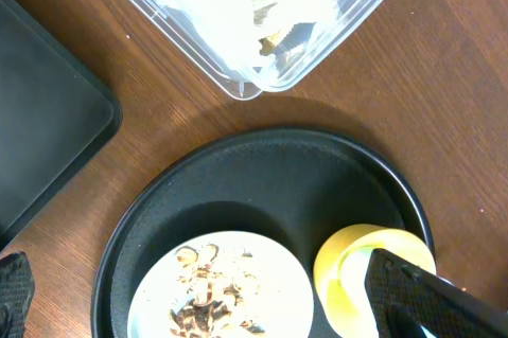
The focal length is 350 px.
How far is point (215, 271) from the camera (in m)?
0.333
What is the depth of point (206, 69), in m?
0.320
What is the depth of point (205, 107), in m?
0.326
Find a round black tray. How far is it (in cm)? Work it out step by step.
Pixel: (282, 183)
Opposite edges: (102, 258), (399, 174)
Apparent span = √((399 − 102)² + (258 − 174)²) = 309 px
Physical span ≈ 30.6 cm
Depth = focal length × physical span ÷ apparent span = 350 × 30.6 ÷ 309 = 34.7 cm
